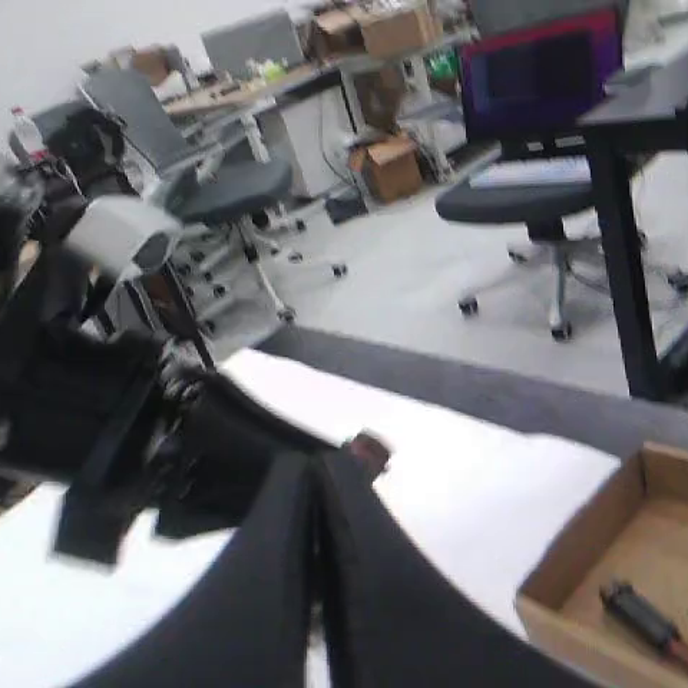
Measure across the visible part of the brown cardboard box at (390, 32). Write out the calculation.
True span: about 33.5 cm
Endpoints: (363, 39), (437, 20)
Span in the image = sqrt((437 - 363)^2 + (39 - 20)^2) = 76 px
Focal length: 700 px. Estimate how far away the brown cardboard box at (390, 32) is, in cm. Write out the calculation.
Distance from the camera = focal length * true span / span in the image = 700 * 33.5 / 76 = 308.6 cm
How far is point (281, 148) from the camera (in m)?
3.562
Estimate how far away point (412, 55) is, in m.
3.133
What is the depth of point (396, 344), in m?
2.167
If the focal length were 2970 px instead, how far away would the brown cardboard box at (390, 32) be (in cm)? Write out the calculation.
Distance from the camera = focal length * true span / span in the image = 2970 * 33.5 / 76 = 1309.1 cm
